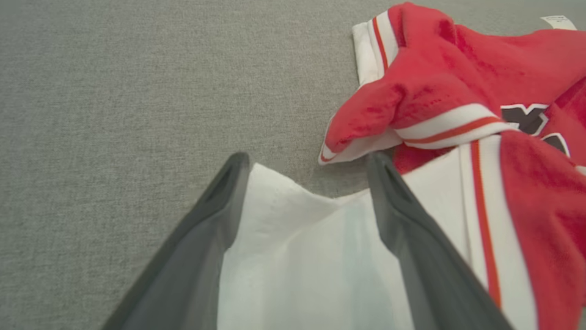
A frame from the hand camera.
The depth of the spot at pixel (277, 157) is 0.175 metres.
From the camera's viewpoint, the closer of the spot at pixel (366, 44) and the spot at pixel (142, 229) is the spot at pixel (142, 229).
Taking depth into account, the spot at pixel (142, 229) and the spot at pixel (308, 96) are 0.130 metres apart.
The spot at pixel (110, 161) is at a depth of 0.160 metres.
